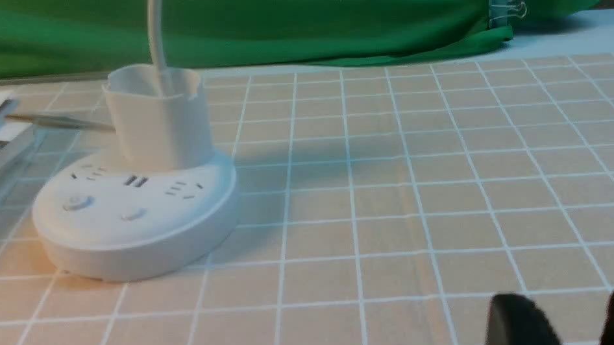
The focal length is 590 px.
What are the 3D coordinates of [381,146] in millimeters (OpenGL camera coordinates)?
(62, 21, -486)

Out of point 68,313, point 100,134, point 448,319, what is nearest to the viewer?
point 448,319

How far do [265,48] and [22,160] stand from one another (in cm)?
26.4

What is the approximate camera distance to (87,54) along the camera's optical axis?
63.7 cm

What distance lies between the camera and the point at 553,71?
1.927 feet

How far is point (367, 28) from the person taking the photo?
63.0cm

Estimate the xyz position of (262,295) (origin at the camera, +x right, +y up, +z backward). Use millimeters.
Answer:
(-26, -74, -353)

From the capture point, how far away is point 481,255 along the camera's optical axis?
0.369 m

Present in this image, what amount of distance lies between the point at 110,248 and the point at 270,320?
0.349 feet

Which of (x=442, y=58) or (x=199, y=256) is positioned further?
(x=442, y=58)

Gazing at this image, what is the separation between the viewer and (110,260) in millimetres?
362

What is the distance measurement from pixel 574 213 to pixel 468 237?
0.265ft

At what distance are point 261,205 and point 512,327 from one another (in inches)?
13.18

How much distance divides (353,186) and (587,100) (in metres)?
0.251

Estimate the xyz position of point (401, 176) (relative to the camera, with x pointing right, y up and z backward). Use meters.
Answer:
(0.073, -0.003, -0.450)

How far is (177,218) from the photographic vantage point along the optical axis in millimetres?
373

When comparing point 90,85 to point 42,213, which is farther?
point 90,85

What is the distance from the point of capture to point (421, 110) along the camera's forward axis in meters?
0.536

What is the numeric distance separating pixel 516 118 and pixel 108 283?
1.171 feet

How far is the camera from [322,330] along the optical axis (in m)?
0.327

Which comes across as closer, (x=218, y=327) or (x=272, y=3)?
(x=218, y=327)

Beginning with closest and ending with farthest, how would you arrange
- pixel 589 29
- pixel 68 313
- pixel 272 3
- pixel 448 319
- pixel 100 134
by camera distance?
pixel 448 319
pixel 68 313
pixel 100 134
pixel 272 3
pixel 589 29

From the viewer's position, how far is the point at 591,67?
0.591 metres
